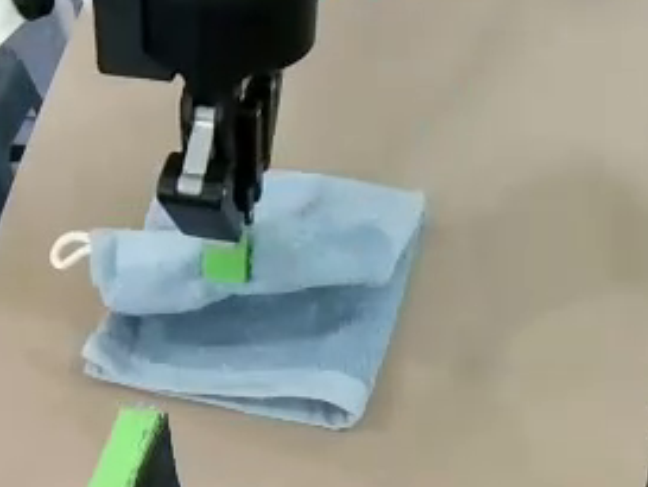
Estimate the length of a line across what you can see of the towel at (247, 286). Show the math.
Actual span ≈ 17.9 cm
Endpoints: (92, 256), (397, 315)
Span in the image = √((397 − 92)² + (315 − 256)²) = 311 px
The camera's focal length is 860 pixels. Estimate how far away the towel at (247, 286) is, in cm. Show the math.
Distance from the camera = focal length × actual span ÷ span in the image = 860 × 17.9 ÷ 311 = 49.5 cm
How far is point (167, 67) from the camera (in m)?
0.344
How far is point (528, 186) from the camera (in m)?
0.583
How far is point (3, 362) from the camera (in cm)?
47.6
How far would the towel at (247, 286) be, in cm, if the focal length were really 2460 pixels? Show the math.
Distance from the camera = focal length × actual span ÷ span in the image = 2460 × 17.9 ÷ 311 = 141.6 cm
